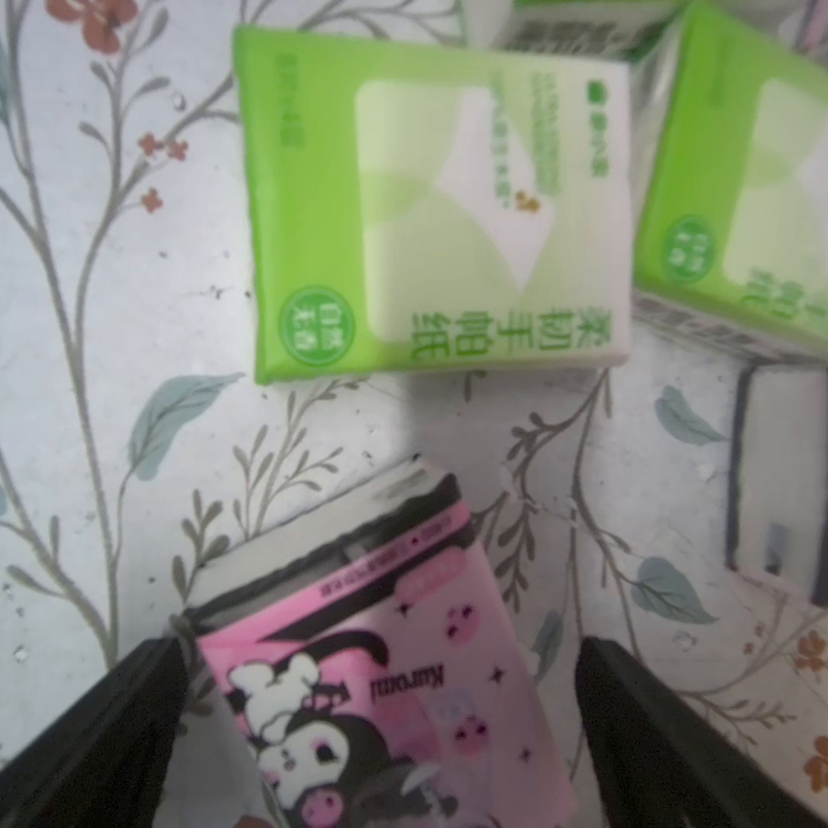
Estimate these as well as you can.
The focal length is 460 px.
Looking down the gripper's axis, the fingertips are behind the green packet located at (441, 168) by 0.025 metres.
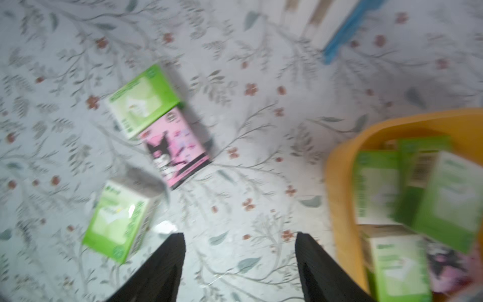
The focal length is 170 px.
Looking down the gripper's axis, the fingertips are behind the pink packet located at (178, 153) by 0.103 metres.
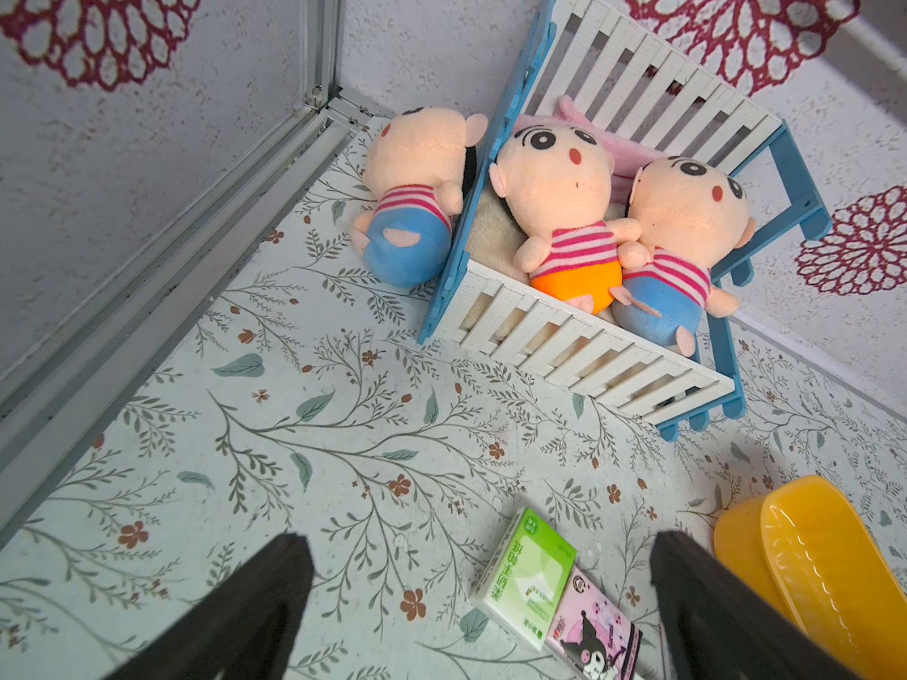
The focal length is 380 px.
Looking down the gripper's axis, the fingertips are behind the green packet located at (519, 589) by 0.105 metres.
